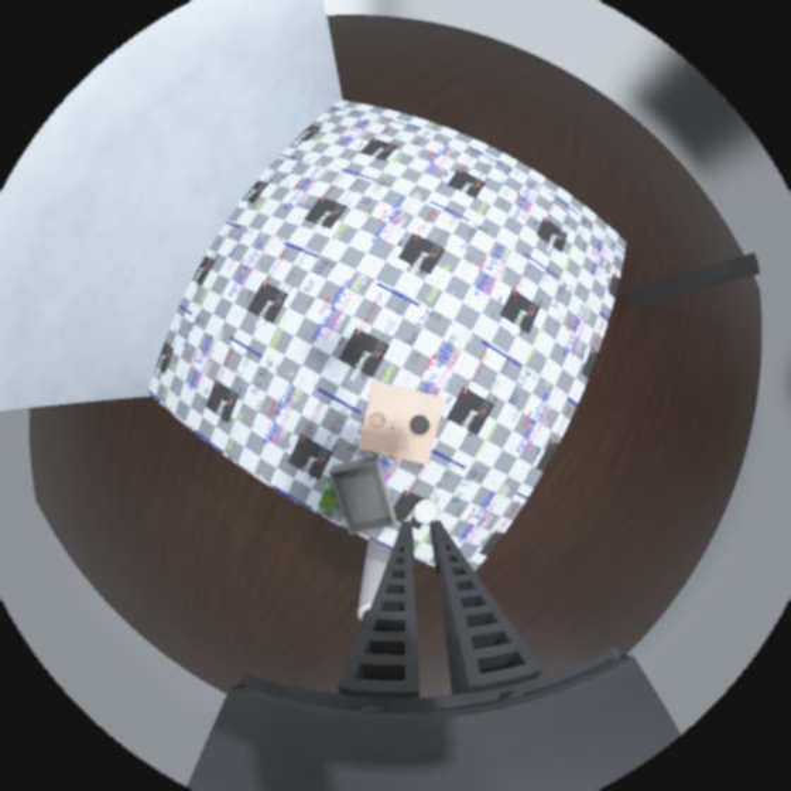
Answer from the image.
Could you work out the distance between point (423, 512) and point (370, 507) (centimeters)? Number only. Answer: 10
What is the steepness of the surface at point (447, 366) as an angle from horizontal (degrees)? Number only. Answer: 0
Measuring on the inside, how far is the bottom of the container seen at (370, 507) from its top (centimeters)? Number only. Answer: 3
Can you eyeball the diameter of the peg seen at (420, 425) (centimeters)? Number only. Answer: 3
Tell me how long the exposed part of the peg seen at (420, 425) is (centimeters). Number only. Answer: 1
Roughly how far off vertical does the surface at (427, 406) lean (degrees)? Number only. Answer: 90
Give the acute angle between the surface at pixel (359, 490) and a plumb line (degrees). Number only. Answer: 90
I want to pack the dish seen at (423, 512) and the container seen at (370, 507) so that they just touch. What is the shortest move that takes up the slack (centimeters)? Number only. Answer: 4
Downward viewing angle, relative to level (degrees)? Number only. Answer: 87
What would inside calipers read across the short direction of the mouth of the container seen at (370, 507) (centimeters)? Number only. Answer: 8
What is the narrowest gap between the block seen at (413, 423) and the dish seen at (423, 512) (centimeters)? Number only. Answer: 8
